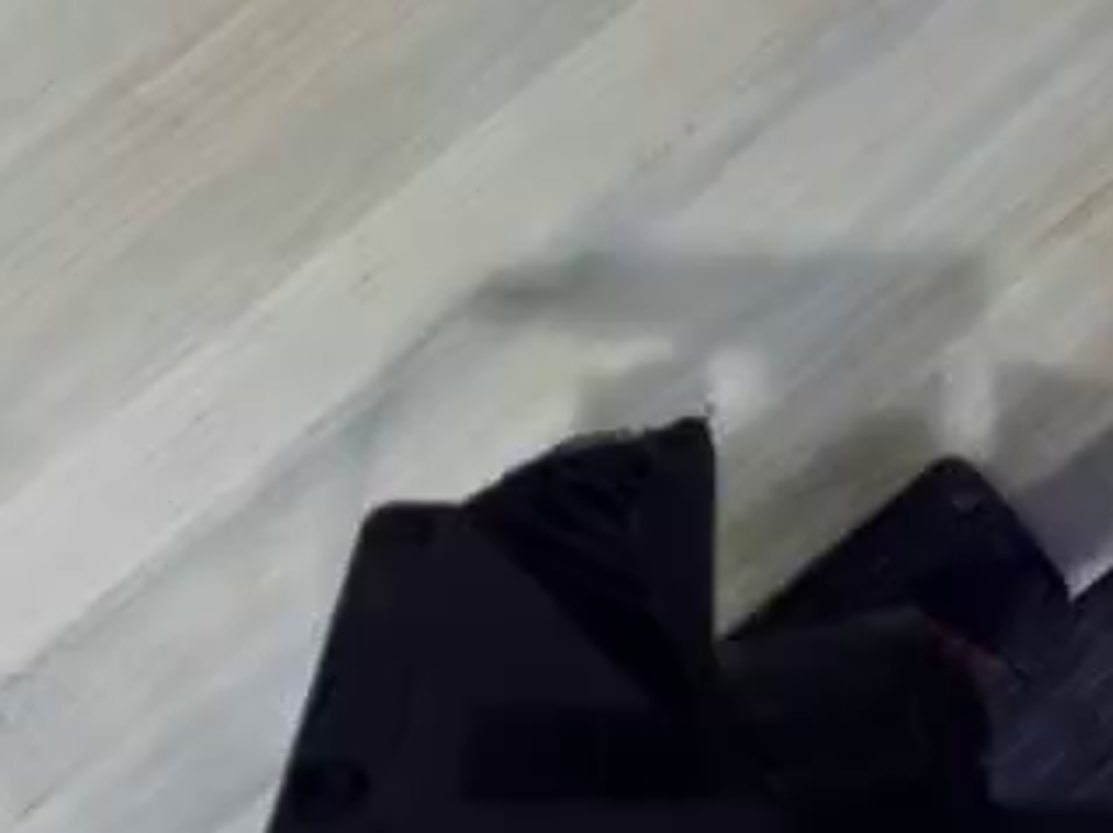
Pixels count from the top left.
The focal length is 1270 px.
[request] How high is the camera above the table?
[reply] ~45.4 cm
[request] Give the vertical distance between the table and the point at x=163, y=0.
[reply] ~0.0 cm
